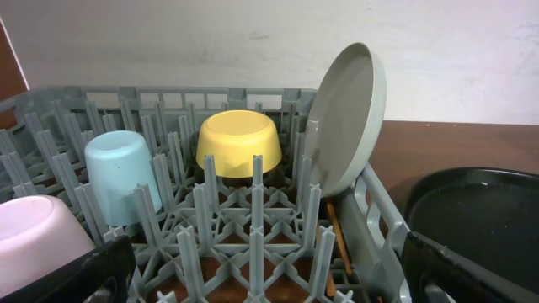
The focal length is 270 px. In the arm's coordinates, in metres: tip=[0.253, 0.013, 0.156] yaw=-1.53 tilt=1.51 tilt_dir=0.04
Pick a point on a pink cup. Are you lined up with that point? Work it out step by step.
Pink cup: pixel (45, 240)
Where the gripper would land, going straight down: below the picture
Offset right in the picture ≈ -0.145 m
Offset up in the picture ≈ 0.058 m
Picture right, in the arm's axes = (cos(yaw), sin(yaw)) = (cos(-1.53), sin(-1.53)) = (0.041, -0.999)
Picture up, in the arm's axes = (-sin(yaw), cos(yaw)) = (0.999, 0.041)
Move = offset right × picture right + offset up × picture up = -0.145 × (0.041, -0.999) + 0.058 × (0.999, 0.041) = (0.052, 0.147) m
Goal = tip + move = (0.253, 0.013) + (0.052, 0.147) = (0.305, 0.160) m
Length of the move = √(0.052² + 0.147²) = 0.156 m
Lined up (within 0.02 m)? 0.156 ≥ 0.02, so no
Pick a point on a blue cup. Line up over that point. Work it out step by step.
Blue cup: pixel (116, 151)
Where the gripper would land, going straight down: below the picture
Offset right in the picture ≈ -0.146 m
Offset up in the picture ≈ 0.160 m
Picture right, in the arm's axes = (cos(yaw), sin(yaw)) = (cos(-1.53), sin(-1.53)) = (0.041, -0.999)
Picture up, in the arm's axes = (-sin(yaw), cos(yaw)) = (0.999, 0.041)
Move = offset right × picture right + offset up × picture up = -0.146 × (0.041, -0.999) + 0.160 × (0.999, 0.041) = (0.154, 0.152) m
Goal = tip + move = (0.253, 0.013) + (0.154, 0.152) = (0.407, 0.165) m
Length of the move = √(0.154² + 0.152²) = 0.216 m
Already lined up (within 0.02 m)? 0.216 ≥ 0.02, so no
